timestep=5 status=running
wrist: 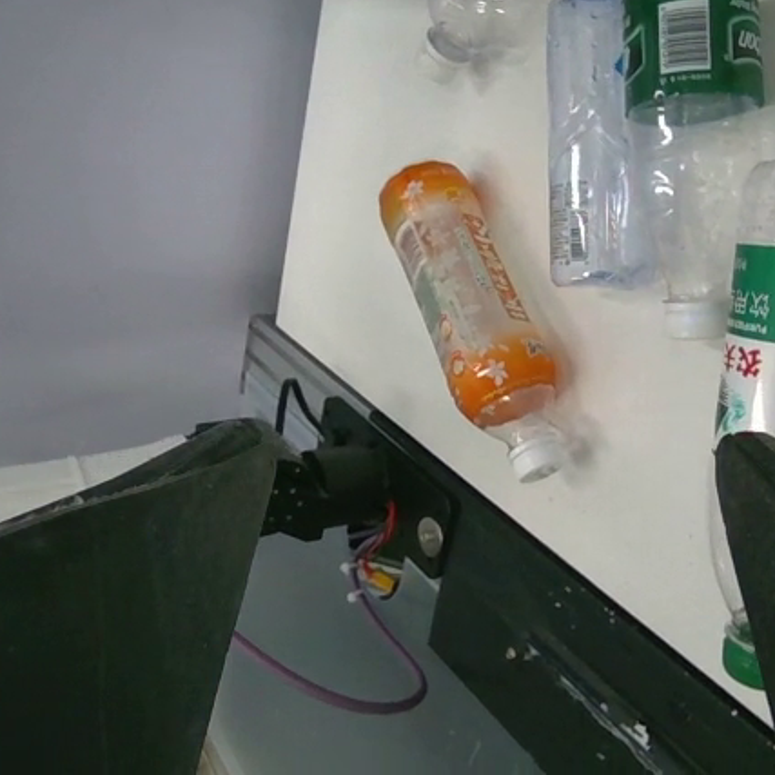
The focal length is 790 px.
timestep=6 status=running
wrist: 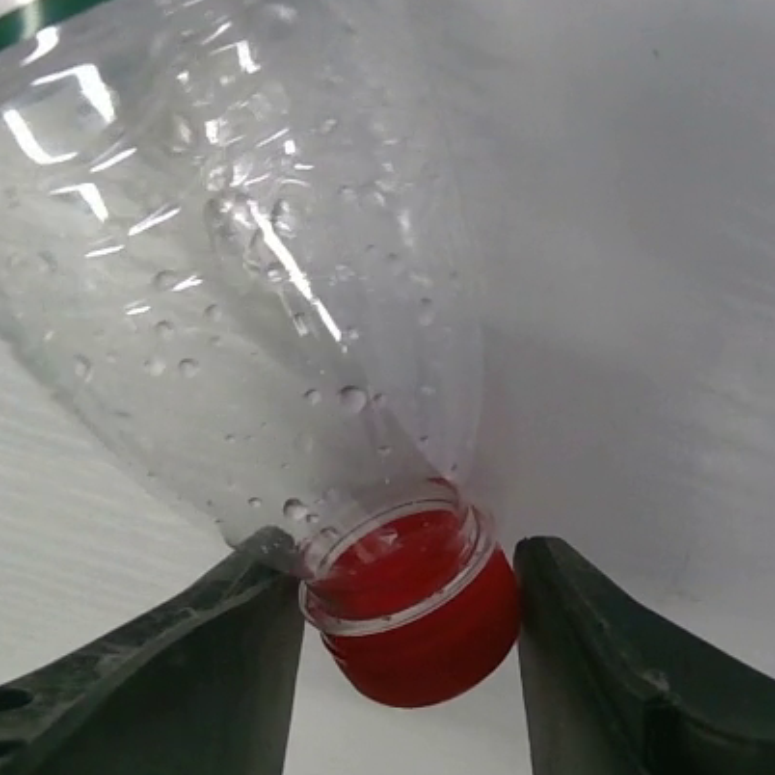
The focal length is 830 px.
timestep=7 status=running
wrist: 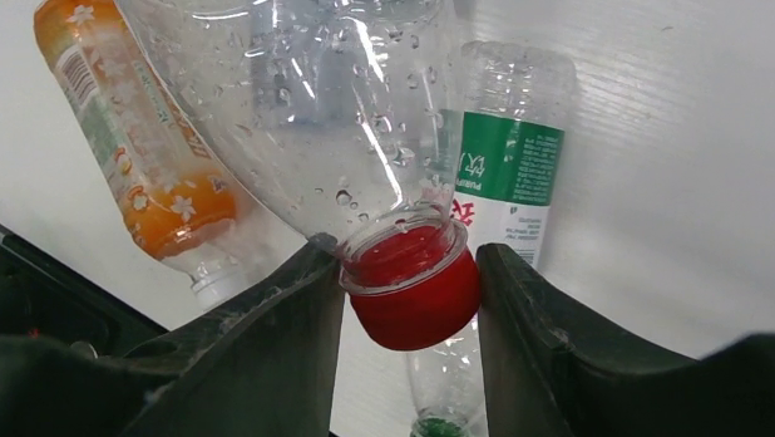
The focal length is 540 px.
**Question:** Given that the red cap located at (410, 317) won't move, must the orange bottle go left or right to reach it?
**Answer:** right

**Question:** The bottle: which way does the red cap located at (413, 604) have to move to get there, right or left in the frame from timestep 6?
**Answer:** left

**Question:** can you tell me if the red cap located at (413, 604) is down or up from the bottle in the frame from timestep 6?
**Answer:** down

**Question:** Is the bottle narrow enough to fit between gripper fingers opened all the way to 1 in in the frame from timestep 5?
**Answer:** No.

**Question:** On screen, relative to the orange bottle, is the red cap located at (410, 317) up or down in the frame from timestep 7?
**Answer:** down

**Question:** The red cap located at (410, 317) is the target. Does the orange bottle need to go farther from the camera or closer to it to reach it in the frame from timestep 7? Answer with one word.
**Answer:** closer

